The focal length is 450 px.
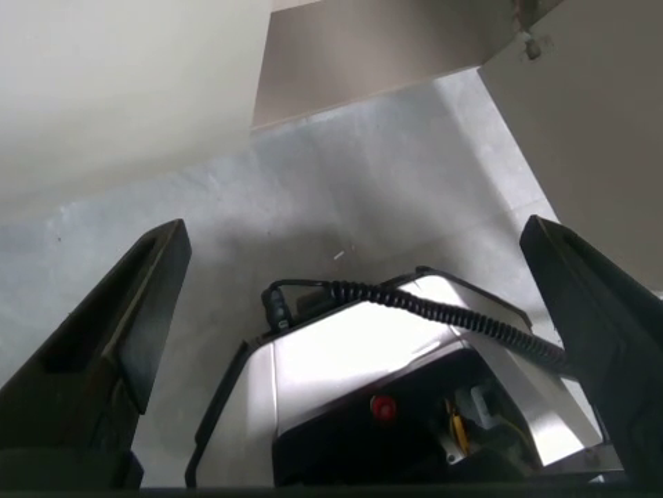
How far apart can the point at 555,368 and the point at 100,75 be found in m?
0.58

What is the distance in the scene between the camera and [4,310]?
62.1 centimetres

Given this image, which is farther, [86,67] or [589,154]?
[589,154]

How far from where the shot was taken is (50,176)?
0.43m

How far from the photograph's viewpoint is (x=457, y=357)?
20.95 inches

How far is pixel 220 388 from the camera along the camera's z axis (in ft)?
1.62

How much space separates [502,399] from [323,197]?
1.307 ft

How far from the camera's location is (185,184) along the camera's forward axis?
0.69 m

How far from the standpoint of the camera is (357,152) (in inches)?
29.88

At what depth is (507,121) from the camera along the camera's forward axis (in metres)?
0.69

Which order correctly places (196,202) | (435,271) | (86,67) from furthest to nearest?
(196,202)
(435,271)
(86,67)

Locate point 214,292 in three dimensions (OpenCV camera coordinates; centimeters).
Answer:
(-18.2, 6.8, 69.6)

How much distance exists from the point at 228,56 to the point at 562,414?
554 millimetres

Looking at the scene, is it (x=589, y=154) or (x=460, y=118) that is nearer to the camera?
(x=589, y=154)

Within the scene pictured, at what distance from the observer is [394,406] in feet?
1.66

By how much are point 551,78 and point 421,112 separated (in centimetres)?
23.8

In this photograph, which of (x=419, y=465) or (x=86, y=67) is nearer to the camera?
(x=86, y=67)

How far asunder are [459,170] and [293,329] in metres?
0.47

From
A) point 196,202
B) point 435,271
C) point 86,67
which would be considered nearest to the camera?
point 86,67

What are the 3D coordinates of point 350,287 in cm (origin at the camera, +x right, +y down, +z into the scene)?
(2.0, 4.2, 49.6)

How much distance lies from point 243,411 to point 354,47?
0.50 metres

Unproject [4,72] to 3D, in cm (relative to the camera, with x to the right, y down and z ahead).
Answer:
(-17.7, -9.6, 23.9)

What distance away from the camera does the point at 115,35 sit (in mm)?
249
